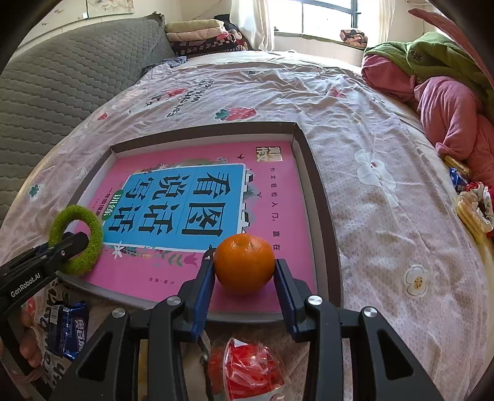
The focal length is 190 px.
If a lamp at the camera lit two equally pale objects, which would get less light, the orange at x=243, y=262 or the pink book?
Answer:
the pink book
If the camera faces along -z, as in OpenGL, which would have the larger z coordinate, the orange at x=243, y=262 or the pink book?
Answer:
the orange
